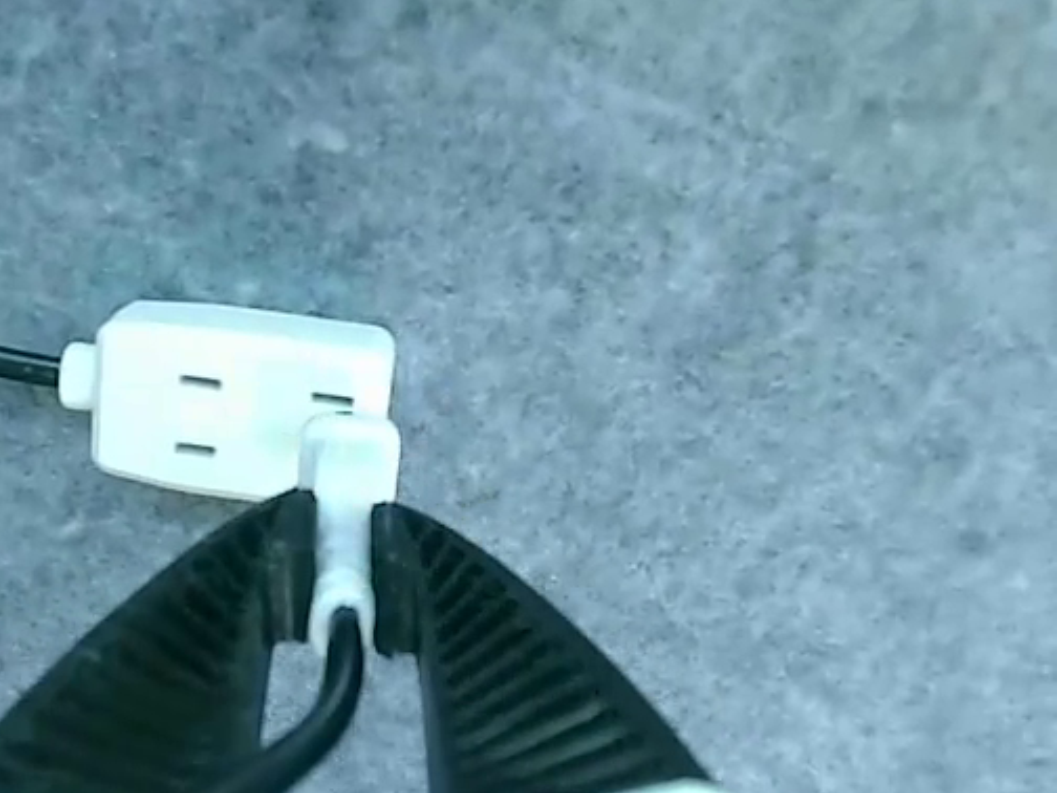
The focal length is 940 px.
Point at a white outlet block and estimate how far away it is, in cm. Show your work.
Pixel: (221, 391)
Opposite edges: (211, 494), (235, 307)
Size in the image = √((235 - 211)² + (494 - 307)²) = 189 px
Real size ≈ 3.2 cm
Depth = focal length × real size / size in the image = 940 × 3.2 / 189 = 15.9 cm
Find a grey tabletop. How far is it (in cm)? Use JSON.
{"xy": [722, 164], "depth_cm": 15.8}
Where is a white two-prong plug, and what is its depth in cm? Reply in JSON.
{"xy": [347, 458], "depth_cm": 14.2}
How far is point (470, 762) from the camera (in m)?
0.085
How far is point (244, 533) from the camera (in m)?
0.117
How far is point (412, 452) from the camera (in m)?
0.175
